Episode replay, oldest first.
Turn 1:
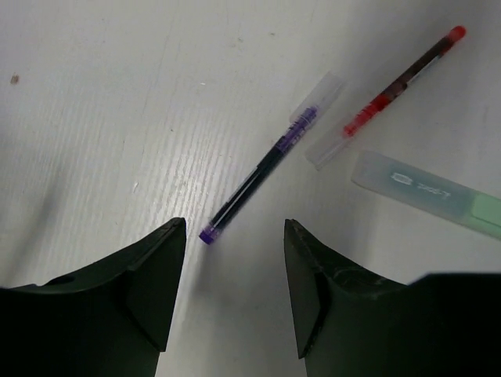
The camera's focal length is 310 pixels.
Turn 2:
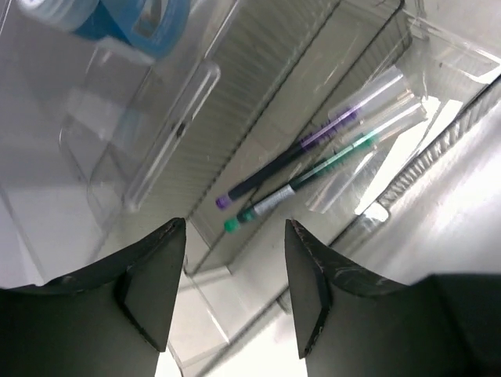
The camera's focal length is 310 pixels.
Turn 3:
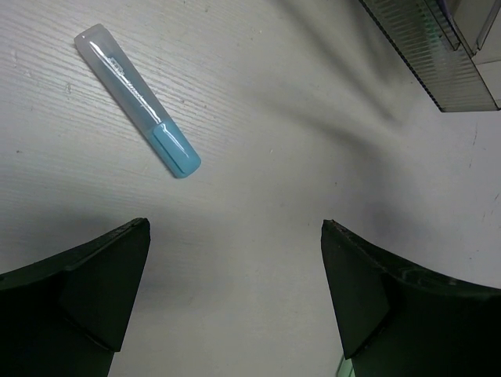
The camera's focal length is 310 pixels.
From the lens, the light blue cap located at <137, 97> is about 215 millimetres away.
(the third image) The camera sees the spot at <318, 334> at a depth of 352 millimetres.
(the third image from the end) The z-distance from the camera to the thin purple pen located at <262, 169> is 202 millimetres.
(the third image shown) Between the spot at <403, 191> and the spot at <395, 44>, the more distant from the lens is the spot at <403, 191>.
